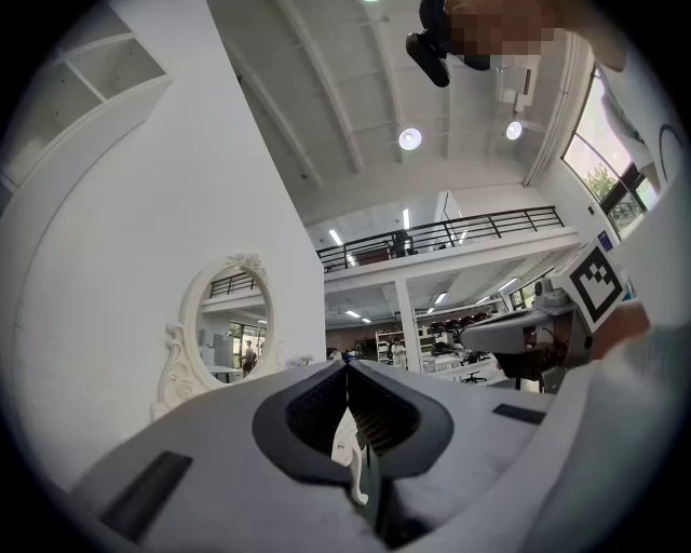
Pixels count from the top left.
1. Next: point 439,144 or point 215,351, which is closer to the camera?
point 215,351
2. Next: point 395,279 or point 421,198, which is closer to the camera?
point 395,279
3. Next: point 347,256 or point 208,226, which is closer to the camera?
point 208,226
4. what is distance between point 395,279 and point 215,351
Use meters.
3.42
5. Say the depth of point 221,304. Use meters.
0.66
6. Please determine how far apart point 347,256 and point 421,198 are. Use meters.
3.37
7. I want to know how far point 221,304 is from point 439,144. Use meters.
5.77
